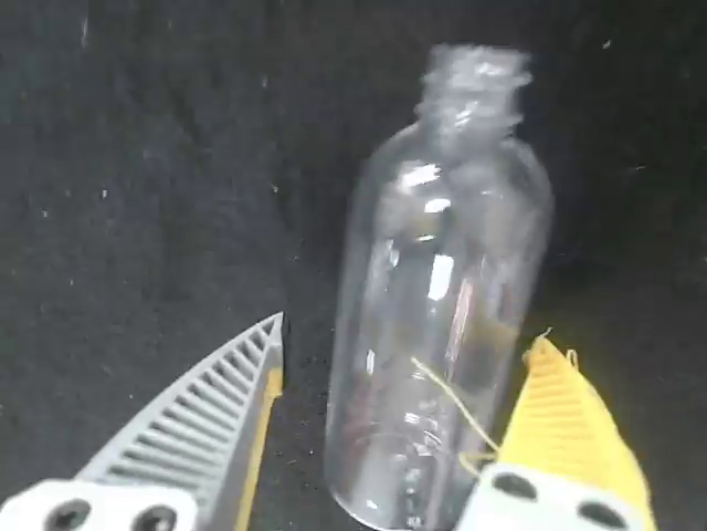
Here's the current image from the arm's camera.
Operator: Distance of the point at 173,431 from the lens? (Unit: centimetres) Just the number.
Robot: 9.0
Operator: How far apart, point to point, are the point at 238,238 and the point at 595,250? (Unit: centimetres) Just the number.
Robot: 9.6
Operator: How much distance separates the camera from the point at 19,292? (Unit: centimetres) Just the number.
Robot: 15.4
Operator: Please tell me the depth of the point at 567,76 as seen from the camera. (Unit: centimetres) Just the number.
Robot: 11.6
Operator: what depth is the point at 129,145 at
(Unit: centimetres) Just the number.
Robot: 13.2
Operator: Based on this photo, what's the distance between the point at 129,145 and the point at 19,292? (Unit: centimetres) Just the number.
Robot: 6.3
Operator: From this vantage point, how far off is the point at 595,250? (Unit: centimetres) Just the number.
Robot: 13.2
